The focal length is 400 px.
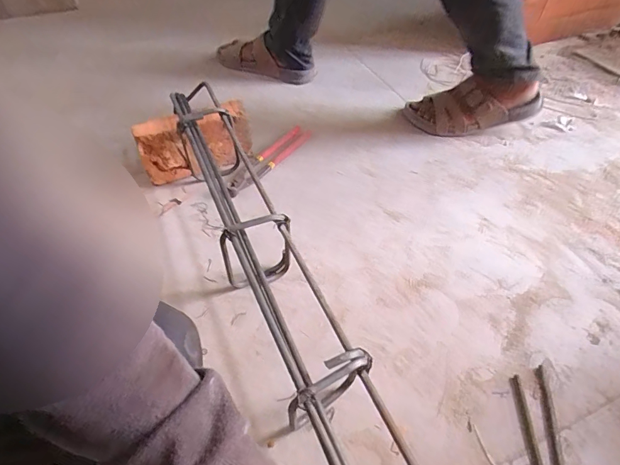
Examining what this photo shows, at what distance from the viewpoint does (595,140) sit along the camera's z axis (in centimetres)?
76.9

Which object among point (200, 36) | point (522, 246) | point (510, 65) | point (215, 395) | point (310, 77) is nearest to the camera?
point (215, 395)

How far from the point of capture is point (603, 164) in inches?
28.34

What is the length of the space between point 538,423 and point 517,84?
57.2 cm

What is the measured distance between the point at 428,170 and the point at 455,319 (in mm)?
304

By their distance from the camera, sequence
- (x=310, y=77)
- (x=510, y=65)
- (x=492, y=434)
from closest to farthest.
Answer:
(x=492, y=434), (x=510, y=65), (x=310, y=77)

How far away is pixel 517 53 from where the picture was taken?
2.170ft

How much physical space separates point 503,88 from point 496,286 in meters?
0.389

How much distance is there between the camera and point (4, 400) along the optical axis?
0.226m

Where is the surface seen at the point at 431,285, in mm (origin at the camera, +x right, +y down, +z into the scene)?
(174, 75, 567)

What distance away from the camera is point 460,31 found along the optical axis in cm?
81.9

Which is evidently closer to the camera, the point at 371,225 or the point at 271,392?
the point at 271,392

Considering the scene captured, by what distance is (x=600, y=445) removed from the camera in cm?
42.6

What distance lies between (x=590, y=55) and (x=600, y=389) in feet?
2.698

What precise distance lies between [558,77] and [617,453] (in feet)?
2.616

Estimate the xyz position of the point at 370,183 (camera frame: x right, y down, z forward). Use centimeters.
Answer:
(10.7, -8.7, 70.8)

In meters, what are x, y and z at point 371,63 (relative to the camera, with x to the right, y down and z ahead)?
(0.152, -0.420, 0.988)

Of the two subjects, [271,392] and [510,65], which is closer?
[271,392]

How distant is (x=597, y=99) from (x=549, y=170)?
27.1 cm

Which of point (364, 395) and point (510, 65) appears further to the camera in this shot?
point (510, 65)

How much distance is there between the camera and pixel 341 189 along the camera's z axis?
696 mm

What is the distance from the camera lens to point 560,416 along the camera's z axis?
446 millimetres

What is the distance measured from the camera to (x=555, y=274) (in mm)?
572
